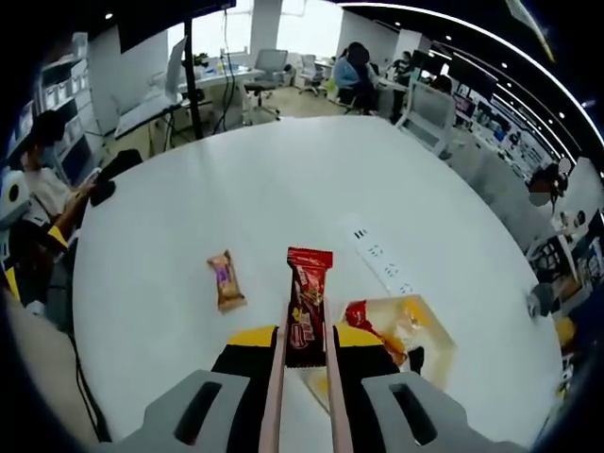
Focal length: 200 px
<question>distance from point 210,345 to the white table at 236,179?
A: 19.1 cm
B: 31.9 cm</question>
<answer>B: 31.9 cm</answer>
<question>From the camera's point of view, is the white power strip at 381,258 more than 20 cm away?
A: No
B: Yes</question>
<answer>B: Yes</answer>
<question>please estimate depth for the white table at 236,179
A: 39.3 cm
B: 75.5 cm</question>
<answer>A: 39.3 cm</answer>
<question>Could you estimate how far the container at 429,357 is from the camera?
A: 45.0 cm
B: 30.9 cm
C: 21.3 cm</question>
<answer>C: 21.3 cm</answer>
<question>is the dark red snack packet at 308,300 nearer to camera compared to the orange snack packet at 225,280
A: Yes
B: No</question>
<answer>A: Yes</answer>
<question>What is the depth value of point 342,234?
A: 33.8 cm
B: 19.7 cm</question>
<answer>A: 33.8 cm</answer>
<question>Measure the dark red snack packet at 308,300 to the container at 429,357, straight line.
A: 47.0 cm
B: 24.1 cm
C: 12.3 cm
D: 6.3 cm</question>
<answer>B: 24.1 cm</answer>
